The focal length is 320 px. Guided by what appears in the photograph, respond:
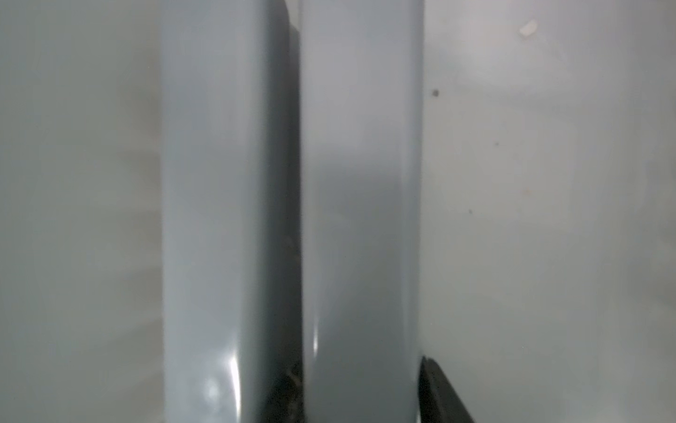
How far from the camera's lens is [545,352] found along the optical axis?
0.091 metres

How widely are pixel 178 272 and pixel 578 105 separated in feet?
0.374

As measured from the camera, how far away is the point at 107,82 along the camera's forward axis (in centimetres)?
12.6

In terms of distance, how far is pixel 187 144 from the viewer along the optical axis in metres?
0.076

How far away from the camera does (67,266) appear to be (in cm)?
13.5

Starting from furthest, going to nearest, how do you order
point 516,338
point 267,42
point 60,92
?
point 60,92
point 516,338
point 267,42

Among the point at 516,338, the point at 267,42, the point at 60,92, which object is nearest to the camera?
the point at 267,42

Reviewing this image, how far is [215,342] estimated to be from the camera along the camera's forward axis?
7.8cm

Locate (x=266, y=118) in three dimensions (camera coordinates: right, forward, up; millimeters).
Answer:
(-16, 74, 20)

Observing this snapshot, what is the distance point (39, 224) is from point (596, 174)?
0.200 metres

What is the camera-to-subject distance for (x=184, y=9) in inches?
2.90

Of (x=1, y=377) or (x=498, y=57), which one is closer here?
(x=498, y=57)

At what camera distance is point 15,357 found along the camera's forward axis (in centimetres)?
14.4

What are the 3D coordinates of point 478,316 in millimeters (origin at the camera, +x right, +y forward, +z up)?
(44, 96, -30)

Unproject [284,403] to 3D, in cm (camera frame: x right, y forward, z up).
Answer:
(-1.2, 7.9, -4.3)

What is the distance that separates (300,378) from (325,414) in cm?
1.7

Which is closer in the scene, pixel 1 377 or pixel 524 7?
pixel 524 7

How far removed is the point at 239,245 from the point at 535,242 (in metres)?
0.082

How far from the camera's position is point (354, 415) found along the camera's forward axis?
7.2 centimetres

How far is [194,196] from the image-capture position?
0.077 m

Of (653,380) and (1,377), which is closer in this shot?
(653,380)

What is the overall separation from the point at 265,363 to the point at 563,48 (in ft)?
0.372

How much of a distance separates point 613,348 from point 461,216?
55 mm
